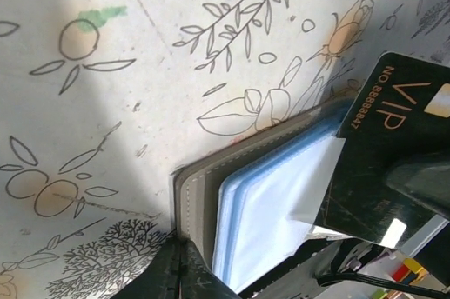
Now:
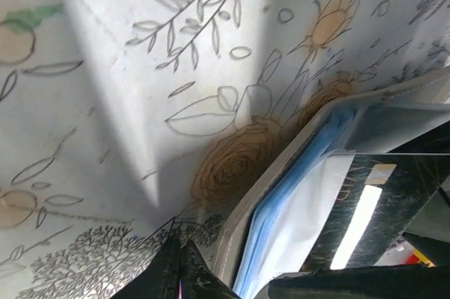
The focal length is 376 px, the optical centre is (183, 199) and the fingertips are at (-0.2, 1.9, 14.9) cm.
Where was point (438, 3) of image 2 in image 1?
[437, 19]
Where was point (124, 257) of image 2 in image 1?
[146, 252]
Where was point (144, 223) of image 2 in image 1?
[167, 219]
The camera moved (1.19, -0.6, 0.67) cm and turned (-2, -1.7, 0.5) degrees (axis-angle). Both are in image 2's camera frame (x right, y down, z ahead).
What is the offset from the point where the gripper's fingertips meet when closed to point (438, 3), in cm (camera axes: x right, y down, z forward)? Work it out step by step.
Same point in image 1: (437, 19)
Lens distortion: small
Corrected for the turn = (437, 19) rotated by (2, 1.7, -0.5) degrees = (457, -4)
Shift in x = 457 - 438 = 19 px
Pixels from centre = 457 - 183 = 274 px
Depth = (focal length × move right - pixels from centre × move ahead) / shift = (376 × 1.19 - 274 × 0.67) / 19 = (447.44 - 183.58) / 19 = 263.86 / 19 = 13.9 cm
Right of the camera ≈ 9.6 cm
Down from the camera ≈ -7.4 cm
From the fingertips = (right, down, depth) - fingertips = (9.6, -7.4, 13.9) - (-0.2, 1.9, 14.9) = (9.8, -9.3, -1.0) cm
Would closing now pinch that exact spot? no
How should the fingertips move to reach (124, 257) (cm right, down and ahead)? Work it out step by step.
Same point in image 1: (146, 252)
Lens distortion: small
Corrected for the turn = (146, 252) rotated by (2, 1.7, -0.5) degrees = (158, 239)
Shift in x = 158 - 124 = 34 px
Pixels from centre = 158 - 183 = -25 px
Depth = (focal length × move right - pixels from centre × move ahead) / shift = (376 × 1.19 - (-25) × 0.67) / 34 = (447.44 - (-16.75)) / 34 = 464.19 / 34 = 13.7 cm
Right of the camera = (x - centre x) × depth / focal length = (124 - 183) × 13.7 / 376 = -2.1 cm
Down from the camera = (y - centre y) × depth / focal length = (257 - 199) × 13.7 / 376 = 2.1 cm
From the fingertips = (right, down, depth) - fingertips = (-2.1, 2.1, 13.7) - (-0.2, 1.9, 14.9) = (-1.9, 0.2, -1.2) cm
Would closing now pinch that exact spot? yes
